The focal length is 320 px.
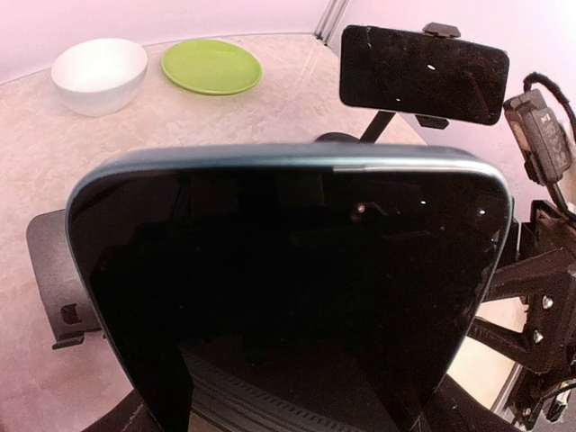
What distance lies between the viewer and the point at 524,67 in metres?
0.389

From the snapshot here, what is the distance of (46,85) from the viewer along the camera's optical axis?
0.324m

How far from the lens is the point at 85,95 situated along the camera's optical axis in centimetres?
26.2

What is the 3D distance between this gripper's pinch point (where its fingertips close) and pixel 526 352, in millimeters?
125

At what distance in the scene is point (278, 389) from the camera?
6.3cm

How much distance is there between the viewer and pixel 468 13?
42.3cm

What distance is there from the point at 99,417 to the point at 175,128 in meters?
0.312

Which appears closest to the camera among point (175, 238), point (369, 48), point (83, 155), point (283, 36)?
point (175, 238)

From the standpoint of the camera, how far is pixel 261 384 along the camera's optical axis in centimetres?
6.2

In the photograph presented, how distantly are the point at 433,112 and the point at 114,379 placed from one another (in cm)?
33.6

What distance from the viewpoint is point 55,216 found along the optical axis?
0.616 feet

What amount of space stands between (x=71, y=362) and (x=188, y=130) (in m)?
0.278

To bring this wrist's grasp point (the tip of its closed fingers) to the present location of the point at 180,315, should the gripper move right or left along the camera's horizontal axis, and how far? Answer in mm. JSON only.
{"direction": "left", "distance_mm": 21}

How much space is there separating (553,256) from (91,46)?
0.483 meters

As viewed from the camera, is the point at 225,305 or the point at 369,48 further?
the point at 369,48

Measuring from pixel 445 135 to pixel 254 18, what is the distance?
44.2cm

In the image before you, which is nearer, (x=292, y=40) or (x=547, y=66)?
(x=547, y=66)

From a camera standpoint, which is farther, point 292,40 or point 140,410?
point 292,40

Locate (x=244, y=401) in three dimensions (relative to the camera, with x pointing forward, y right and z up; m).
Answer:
(0.065, -0.010, -0.043)

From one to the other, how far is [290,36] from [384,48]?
0.449m

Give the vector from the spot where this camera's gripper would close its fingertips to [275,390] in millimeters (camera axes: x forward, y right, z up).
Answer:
(-31, -4, 12)

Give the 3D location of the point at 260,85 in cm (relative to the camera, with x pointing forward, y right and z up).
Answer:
(45.2, -4.3, 19.7)

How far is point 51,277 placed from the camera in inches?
7.31

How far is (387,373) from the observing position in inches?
2.43

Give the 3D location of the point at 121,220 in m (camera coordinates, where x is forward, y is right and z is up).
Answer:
(0.045, -0.026, -0.001)

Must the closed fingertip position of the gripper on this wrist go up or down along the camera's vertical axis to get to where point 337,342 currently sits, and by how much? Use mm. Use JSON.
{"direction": "up", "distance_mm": 27}

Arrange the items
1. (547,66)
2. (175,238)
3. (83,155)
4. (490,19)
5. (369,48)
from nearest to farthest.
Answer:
(175,238) < (369,48) < (83,155) < (547,66) < (490,19)
